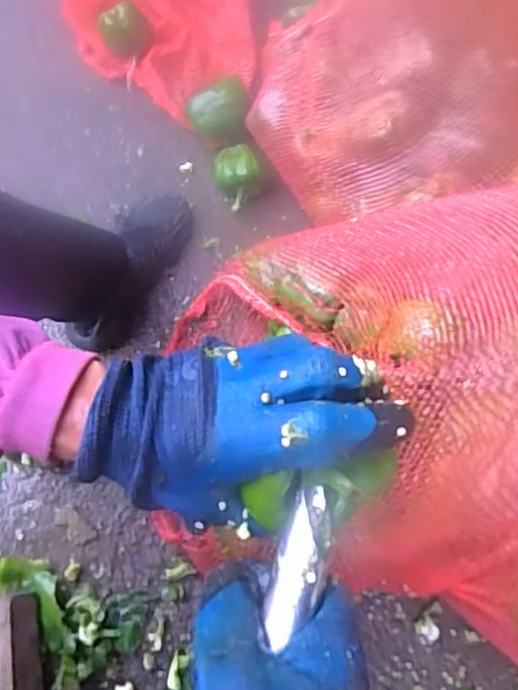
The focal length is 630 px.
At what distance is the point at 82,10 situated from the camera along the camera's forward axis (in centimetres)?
97.5

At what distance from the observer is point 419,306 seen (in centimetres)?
60.0

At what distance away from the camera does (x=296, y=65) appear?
2.533ft

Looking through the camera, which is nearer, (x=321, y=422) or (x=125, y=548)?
(x=321, y=422)

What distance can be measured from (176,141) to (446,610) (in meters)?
0.676

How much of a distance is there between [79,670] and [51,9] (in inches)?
38.07

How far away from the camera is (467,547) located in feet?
1.768

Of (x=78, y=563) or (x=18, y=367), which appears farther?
(x=78, y=563)

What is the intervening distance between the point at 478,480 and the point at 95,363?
1.074ft

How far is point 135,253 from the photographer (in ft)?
2.493

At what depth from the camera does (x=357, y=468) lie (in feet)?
1.103

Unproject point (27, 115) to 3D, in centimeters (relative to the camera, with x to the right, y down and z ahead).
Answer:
(-37.4, -36.9, 93.5)

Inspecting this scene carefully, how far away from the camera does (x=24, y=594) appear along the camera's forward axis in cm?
70.6

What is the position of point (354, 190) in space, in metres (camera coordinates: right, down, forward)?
(0.110, -0.185, 0.729)

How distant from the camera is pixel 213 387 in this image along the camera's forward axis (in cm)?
31.4

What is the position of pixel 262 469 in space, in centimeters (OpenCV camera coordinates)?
(0.0, 5.3, 30.6)

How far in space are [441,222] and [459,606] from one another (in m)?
0.329

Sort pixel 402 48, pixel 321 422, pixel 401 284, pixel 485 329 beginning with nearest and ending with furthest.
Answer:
pixel 321 422 < pixel 485 329 < pixel 401 284 < pixel 402 48

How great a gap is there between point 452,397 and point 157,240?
39.3 cm

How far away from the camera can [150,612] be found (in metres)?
0.721

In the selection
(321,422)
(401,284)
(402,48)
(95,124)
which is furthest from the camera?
(95,124)

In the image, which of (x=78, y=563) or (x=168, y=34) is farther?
(x=168, y=34)

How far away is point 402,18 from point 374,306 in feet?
1.175
